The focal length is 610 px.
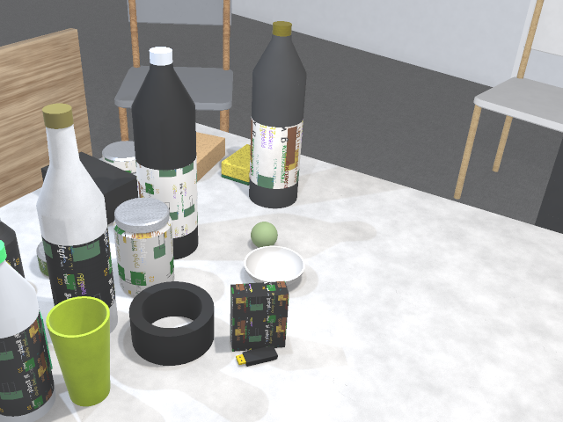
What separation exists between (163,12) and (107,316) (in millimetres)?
2061

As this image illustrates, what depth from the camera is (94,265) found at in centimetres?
71.5

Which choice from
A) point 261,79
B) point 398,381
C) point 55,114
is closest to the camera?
point 55,114

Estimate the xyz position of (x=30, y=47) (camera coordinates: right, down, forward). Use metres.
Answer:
(-0.567, -0.368, 1.359)

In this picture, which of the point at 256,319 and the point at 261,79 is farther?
the point at 261,79

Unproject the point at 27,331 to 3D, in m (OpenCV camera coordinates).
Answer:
(-0.255, 0.122, 0.605)

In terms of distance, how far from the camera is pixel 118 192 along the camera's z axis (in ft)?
3.257

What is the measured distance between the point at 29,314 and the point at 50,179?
5.98 inches

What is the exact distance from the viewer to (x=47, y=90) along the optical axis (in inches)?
56.54

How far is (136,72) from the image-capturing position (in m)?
2.509

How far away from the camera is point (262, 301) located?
28.83 inches

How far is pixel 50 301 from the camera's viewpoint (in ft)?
2.716

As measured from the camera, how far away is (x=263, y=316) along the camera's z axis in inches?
29.33

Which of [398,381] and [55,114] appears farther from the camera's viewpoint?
[398,381]

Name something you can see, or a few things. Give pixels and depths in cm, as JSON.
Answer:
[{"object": "bottle", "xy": [276, 121], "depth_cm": 98.6}, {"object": "cup", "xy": [82, 350], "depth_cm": 62.7}, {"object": "bowl", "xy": [274, 265], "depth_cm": 92.2}]

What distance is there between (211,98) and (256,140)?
134.2 centimetres

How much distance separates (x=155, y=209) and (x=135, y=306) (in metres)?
0.135

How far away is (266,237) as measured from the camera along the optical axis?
0.939 m
